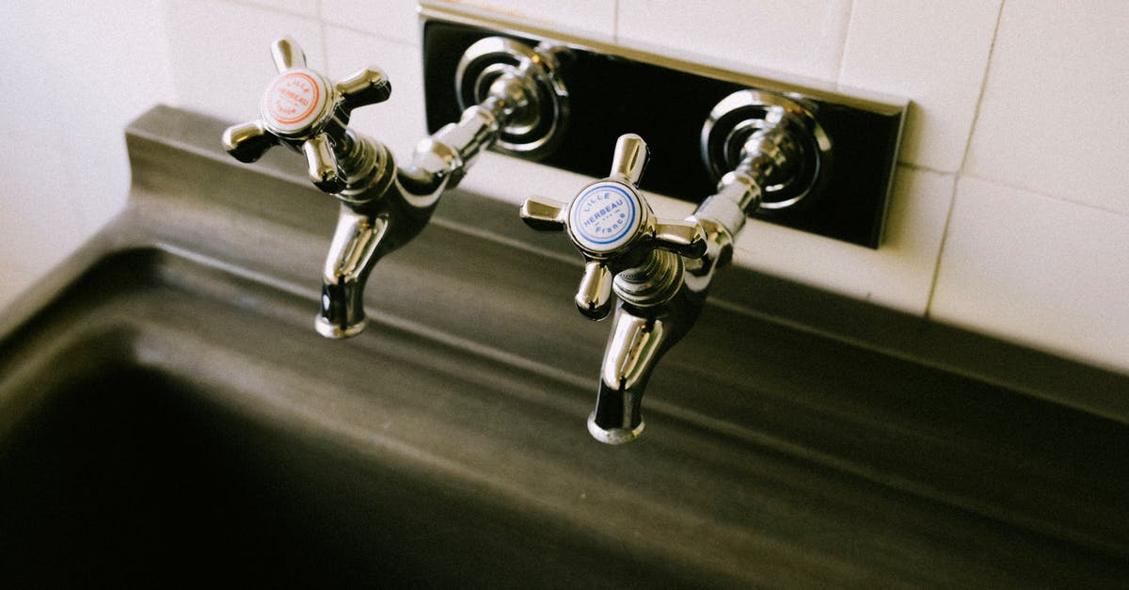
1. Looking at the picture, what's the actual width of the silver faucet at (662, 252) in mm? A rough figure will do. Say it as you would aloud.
Eighty-one millimetres.
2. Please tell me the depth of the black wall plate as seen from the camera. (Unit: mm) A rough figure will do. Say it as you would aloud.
Seven hundred twenty-nine millimetres.
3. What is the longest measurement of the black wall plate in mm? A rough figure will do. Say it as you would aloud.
Two hundred twenty-seven millimetres.
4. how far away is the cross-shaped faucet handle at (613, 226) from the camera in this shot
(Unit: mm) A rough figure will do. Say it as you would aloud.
Five hundred eighty-nine millimetres.
